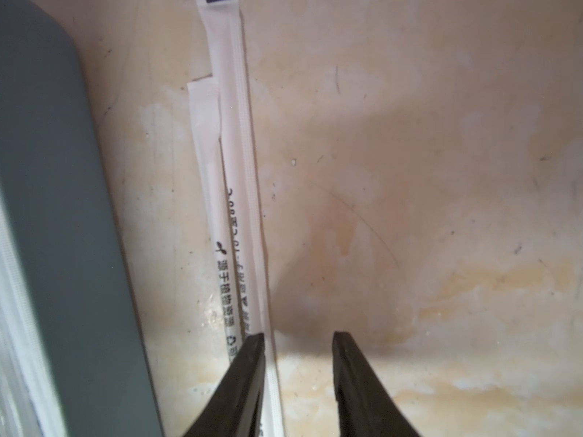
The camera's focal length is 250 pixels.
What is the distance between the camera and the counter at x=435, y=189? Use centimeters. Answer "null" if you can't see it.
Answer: roughly 9.5 cm
